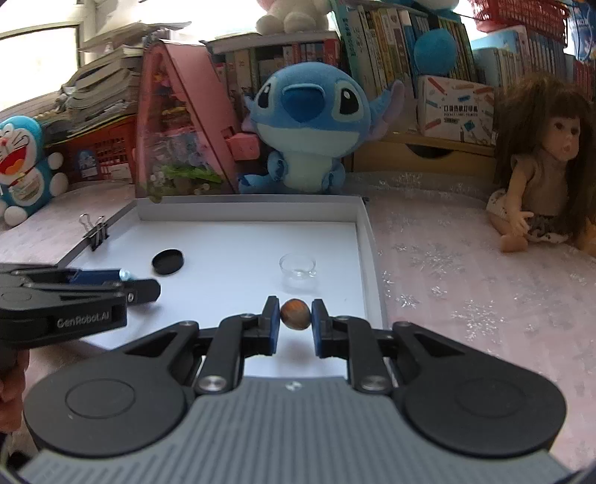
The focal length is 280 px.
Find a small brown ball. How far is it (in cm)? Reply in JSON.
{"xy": [294, 315], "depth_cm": 13.8}
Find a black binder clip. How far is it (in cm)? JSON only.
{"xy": [96, 234], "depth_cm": 26.4}
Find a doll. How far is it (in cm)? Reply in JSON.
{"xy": [528, 168], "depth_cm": 25.8}
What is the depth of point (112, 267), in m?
0.255
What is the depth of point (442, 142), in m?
0.357
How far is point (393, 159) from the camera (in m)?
0.383
